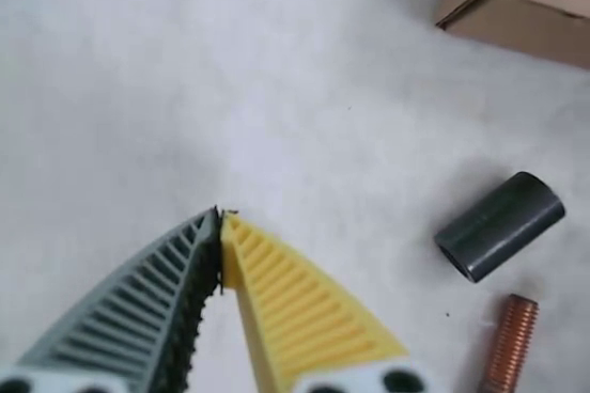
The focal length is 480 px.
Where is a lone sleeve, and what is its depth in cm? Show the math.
Position in the image: (498, 225)
Edge pixels: (450, 262), (548, 187)
Span in the image = √((548 − 450)² + (262 − 187)²) = 123 px
Real span ≈ 3.5 cm
Distance from the camera = focal length × real span ÷ span in the image = 480 × 3.5 ÷ 123 = 13.7 cm
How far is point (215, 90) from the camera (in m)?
0.160
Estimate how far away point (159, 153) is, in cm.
16.0
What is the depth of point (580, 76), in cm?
15.7
